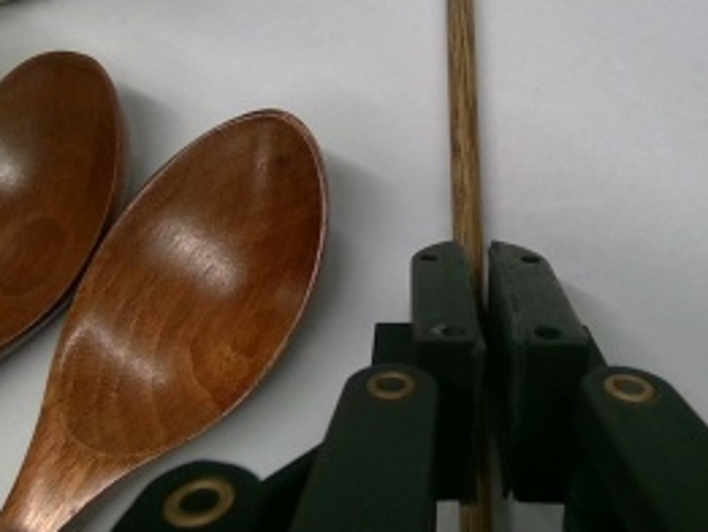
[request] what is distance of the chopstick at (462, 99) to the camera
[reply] The camera is 12.9 cm from the chopstick at (462, 99).
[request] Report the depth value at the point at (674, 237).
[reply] It's about 11.1 cm away.
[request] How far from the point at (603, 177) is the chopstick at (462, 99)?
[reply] I'd say 3.5 cm.
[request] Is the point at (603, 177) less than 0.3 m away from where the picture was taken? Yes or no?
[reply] yes
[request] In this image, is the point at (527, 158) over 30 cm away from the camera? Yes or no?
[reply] no
